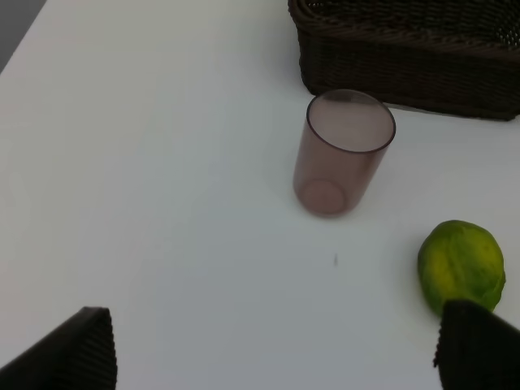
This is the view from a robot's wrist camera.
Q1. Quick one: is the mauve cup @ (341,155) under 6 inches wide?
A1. Yes

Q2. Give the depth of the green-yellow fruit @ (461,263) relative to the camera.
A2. 14.2 inches

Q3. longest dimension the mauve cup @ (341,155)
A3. 4.3 inches

